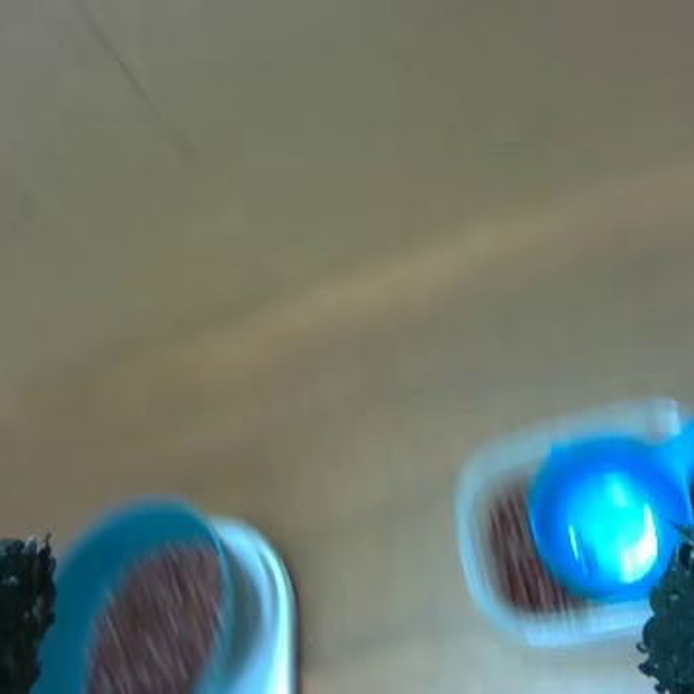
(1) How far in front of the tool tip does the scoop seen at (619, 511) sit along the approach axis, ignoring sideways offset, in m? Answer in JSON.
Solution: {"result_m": 0.240}
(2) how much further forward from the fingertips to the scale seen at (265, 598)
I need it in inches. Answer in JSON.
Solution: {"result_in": 10.2}
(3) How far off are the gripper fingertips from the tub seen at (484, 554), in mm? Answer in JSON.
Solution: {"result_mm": 318}
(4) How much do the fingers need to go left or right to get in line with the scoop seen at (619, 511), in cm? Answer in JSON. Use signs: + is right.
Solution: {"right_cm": 16.0}
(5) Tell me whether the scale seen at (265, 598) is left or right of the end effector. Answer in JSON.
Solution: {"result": "left"}
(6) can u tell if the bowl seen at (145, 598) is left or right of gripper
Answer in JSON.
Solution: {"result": "left"}
